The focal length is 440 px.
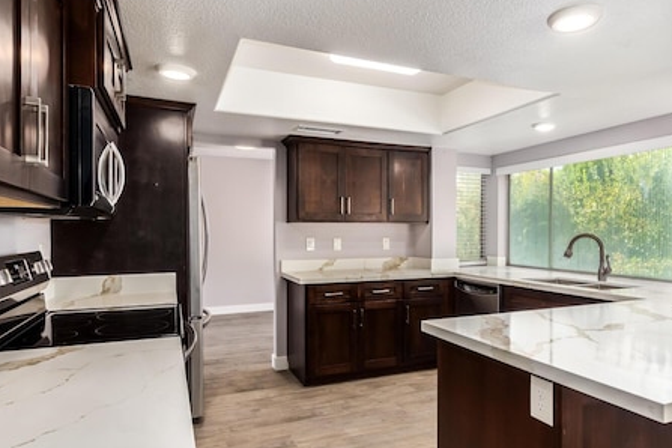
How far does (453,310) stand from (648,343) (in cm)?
267

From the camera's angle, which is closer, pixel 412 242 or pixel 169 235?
pixel 169 235

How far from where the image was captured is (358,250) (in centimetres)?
449

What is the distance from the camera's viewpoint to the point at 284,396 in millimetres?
3491

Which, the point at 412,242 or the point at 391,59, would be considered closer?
the point at 391,59

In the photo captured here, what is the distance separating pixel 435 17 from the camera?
178 cm

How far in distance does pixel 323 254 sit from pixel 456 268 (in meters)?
1.36

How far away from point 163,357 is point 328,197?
2.73 metres

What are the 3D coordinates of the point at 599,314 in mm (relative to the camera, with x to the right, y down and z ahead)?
(1202, 415, 1930)

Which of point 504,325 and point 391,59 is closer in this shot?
point 504,325

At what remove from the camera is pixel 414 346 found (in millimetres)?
3961

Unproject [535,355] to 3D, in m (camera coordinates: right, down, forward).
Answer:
(0.62, 0.40, 1.31)

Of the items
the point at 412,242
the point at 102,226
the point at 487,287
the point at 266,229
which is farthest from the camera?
the point at 266,229

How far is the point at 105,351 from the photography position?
1531mm

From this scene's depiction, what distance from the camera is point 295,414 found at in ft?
10.3

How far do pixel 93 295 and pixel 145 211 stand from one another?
59cm

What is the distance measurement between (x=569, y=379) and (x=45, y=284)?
2268 mm

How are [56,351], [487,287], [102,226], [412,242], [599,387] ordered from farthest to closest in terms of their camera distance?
[412,242] > [487,287] > [102,226] > [56,351] > [599,387]

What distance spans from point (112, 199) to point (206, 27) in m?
0.80

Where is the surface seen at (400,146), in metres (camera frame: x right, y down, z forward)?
(0.64, -0.75, 4.29)

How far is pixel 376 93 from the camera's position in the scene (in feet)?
12.1

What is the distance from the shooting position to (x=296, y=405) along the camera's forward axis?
331 cm

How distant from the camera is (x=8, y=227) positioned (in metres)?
2.05
